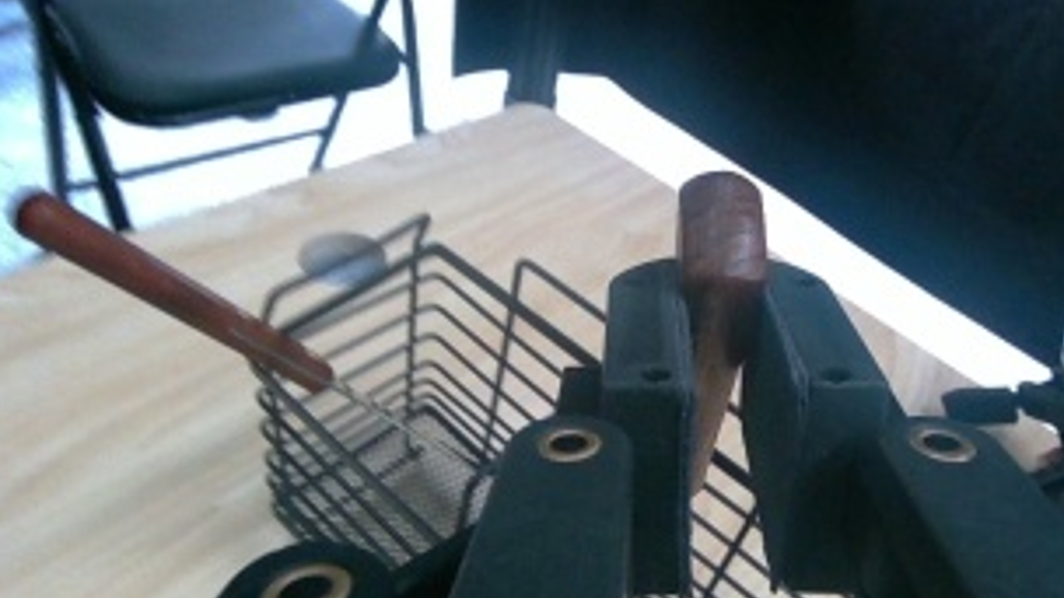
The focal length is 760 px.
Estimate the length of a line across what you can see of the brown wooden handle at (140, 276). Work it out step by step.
Actual size: about 9.6 cm
Edge pixels: (17, 203), (327, 387)
Size in pixels = sqrt((327 - 17)^2 + (387 - 203)^2) = 360 px
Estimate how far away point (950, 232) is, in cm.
126.3
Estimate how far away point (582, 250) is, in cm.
51.4
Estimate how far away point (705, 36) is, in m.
1.466
